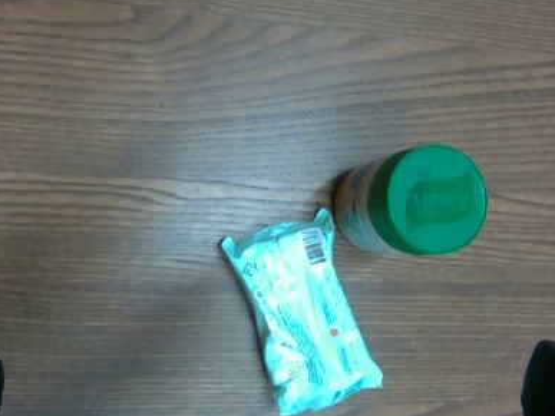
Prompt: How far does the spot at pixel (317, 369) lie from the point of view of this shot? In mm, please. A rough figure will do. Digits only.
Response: 311

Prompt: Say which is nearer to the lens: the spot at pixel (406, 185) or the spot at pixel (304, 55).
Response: spot at pixel (406, 185)

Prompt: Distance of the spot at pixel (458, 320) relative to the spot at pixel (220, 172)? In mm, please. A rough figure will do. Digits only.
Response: 217

